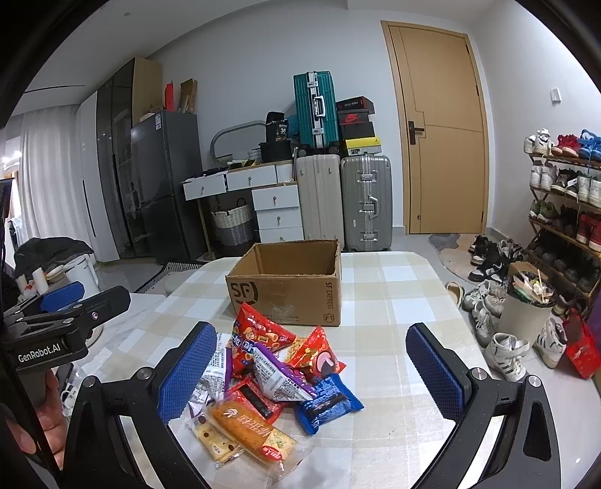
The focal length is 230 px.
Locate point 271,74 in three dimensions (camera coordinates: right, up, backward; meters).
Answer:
(-0.379, 1.747, -1.623)

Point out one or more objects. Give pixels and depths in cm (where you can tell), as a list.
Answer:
- orange cake bar (248,425): 18.8 cm
- blue packet (327,403): 22.6 cm
- purple-and-white packet (278,376): 22.9 cm
- bin (526,305)

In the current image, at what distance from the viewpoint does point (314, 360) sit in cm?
25.9

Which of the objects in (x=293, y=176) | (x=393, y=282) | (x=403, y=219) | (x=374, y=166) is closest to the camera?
(x=393, y=282)

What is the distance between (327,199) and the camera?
1.59 metres

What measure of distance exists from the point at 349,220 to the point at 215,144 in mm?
1505

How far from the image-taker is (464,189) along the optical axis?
6.179ft

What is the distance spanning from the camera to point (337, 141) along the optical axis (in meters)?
1.50

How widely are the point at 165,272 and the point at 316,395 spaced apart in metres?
2.08

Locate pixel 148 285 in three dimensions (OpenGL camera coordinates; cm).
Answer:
(-141.2, -21.4, -163.4)

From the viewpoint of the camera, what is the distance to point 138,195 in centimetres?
176.7

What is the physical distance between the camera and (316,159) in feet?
4.86

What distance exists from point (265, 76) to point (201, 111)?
744 mm

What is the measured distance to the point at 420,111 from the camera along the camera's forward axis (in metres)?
1.64

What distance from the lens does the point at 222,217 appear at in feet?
5.66

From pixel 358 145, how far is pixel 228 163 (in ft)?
3.40

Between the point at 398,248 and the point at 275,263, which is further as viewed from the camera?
the point at 398,248

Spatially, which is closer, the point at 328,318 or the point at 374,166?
the point at 328,318
